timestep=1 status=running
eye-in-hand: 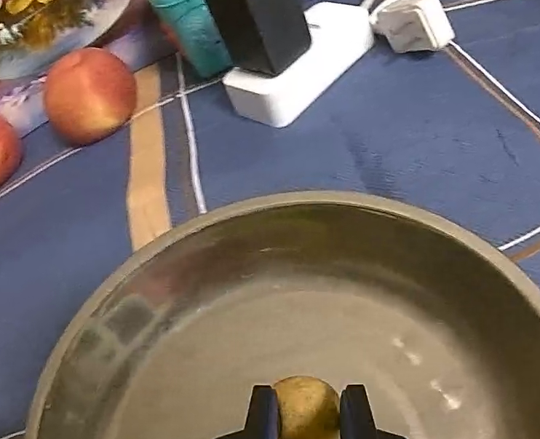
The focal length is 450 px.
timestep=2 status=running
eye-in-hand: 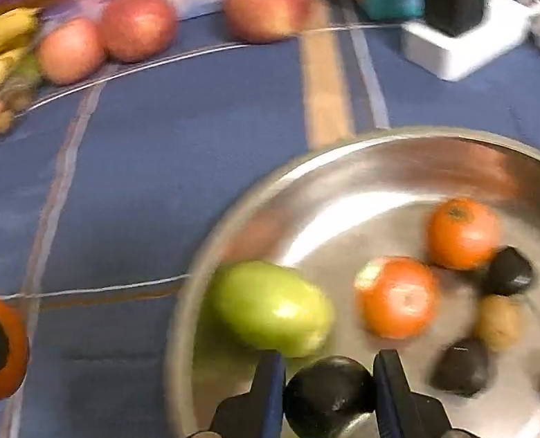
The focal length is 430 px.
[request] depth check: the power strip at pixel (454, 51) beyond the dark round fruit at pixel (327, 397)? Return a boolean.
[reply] true
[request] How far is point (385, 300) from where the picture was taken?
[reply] As far as I can tell, point (385, 300) is 0.169 m from the camera.
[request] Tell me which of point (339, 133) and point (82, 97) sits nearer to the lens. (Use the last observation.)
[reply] Of point (339, 133) and point (82, 97), the camera is closer to point (339, 133).
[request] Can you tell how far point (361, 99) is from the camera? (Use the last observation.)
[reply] The picture puts point (361, 99) at a depth of 0.271 m.
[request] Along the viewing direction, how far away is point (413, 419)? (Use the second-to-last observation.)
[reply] Seen from the camera, point (413, 419) lies at a depth of 0.153 m.
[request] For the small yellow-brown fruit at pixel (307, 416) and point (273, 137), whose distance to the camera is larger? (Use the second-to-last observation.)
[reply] Comparing how far the small yellow-brown fruit at pixel (307, 416) and point (273, 137) are from the camera, the farther is point (273, 137).
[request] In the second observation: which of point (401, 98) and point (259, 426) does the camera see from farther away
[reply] Between point (401, 98) and point (259, 426), the more distant from the lens is point (401, 98).
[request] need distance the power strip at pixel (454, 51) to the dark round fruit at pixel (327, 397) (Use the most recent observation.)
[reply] In the real scene, the power strip at pixel (454, 51) and the dark round fruit at pixel (327, 397) are separated by 0.257 m, point to point.
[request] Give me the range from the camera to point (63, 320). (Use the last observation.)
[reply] Looking through the camera, point (63, 320) is about 0.231 m away.
